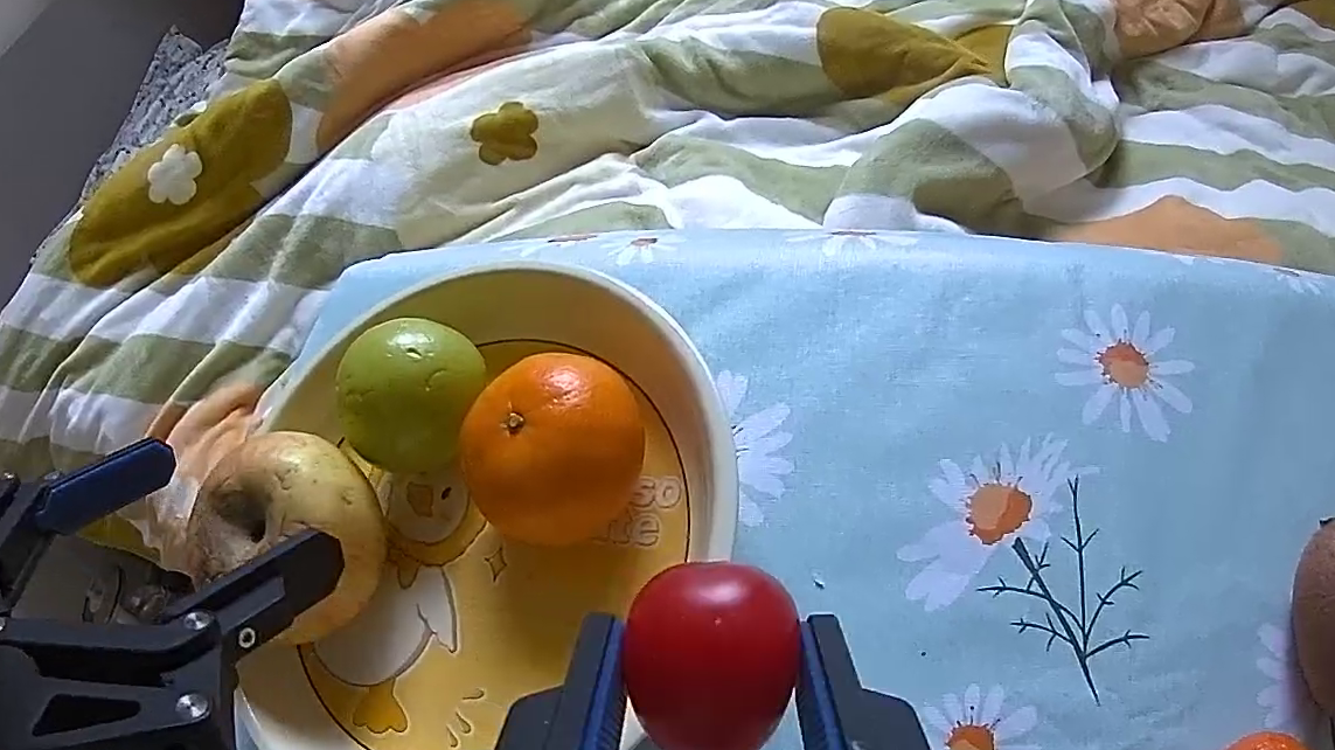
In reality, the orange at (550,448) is 5.6 cm wide.
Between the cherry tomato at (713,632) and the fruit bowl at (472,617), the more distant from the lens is the fruit bowl.
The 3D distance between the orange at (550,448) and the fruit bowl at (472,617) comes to 7.3 cm.
